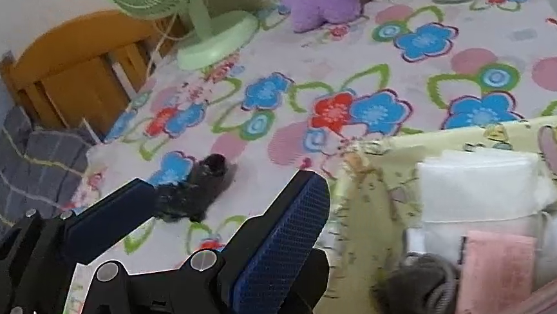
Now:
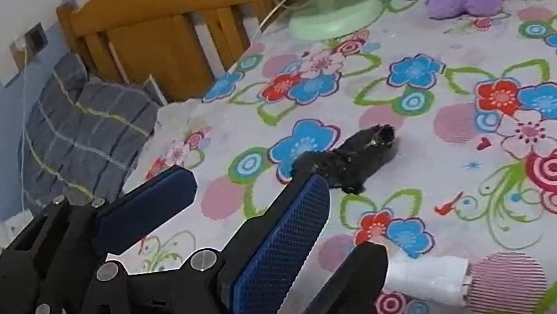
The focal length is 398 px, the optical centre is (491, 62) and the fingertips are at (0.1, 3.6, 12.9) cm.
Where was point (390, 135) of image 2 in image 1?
[220, 163]
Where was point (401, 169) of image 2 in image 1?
[234, 196]
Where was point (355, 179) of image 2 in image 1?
[194, 208]
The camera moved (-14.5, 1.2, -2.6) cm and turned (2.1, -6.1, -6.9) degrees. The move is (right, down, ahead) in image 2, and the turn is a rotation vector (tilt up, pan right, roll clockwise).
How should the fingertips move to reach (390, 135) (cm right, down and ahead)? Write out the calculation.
In image 1: (220, 163)
Lens distortion: too large to triangulate
Estimated depth: about 36.1 cm
Right of the camera: about -9.5 cm
Down from the camera: about 6.8 cm
Offset = (right, down, depth) - fingertips = (-9.5, 6.8, 36.1) - (0.1, 3.6, 12.9) = (-9.6, 3.2, 23.2) cm
Between the fingers? no
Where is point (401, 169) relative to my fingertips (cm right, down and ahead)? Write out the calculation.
In image 1: (234, 196)
Lens distortion: too large to triangulate
Estimated depth: about 35.9 cm
Right of the camera: about -8.5 cm
Down from the camera: about 10.1 cm
Offset = (right, down, depth) - fingertips = (-8.5, 10.1, 35.9) - (0.1, 3.6, 12.9) = (-8.6, 6.5, 23.0) cm
Between the fingers? no
